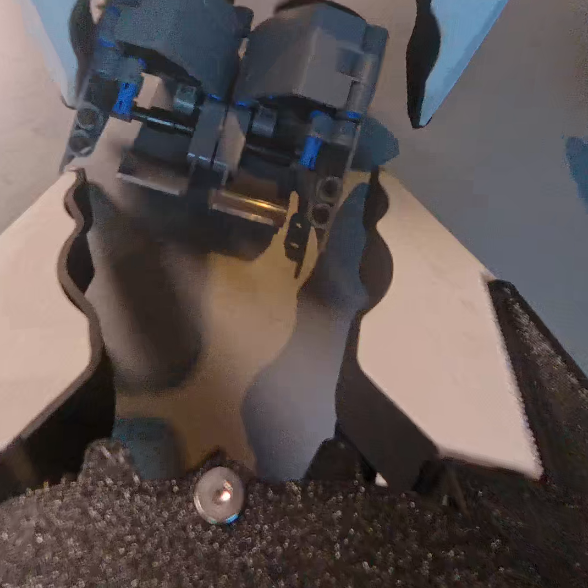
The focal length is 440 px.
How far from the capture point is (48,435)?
0.209 feet

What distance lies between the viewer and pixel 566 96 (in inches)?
6.97

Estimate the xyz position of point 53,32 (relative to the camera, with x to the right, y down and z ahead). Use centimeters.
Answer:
(-5.9, -6.5, 9.2)

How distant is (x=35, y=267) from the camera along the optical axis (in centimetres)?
8.5

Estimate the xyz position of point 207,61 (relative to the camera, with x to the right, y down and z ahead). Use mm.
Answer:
(-24, -65, 111)

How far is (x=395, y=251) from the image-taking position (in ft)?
0.333

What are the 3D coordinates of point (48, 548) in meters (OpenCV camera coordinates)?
(-0.027, 0.026, 0.050)

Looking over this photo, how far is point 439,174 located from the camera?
0.540 feet

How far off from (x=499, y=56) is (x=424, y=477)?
168mm

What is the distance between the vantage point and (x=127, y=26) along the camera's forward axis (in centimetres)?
9.9

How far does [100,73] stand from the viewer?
106mm

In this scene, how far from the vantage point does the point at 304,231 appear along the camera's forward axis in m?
0.143

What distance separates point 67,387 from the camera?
67 mm

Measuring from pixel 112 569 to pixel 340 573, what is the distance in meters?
0.024
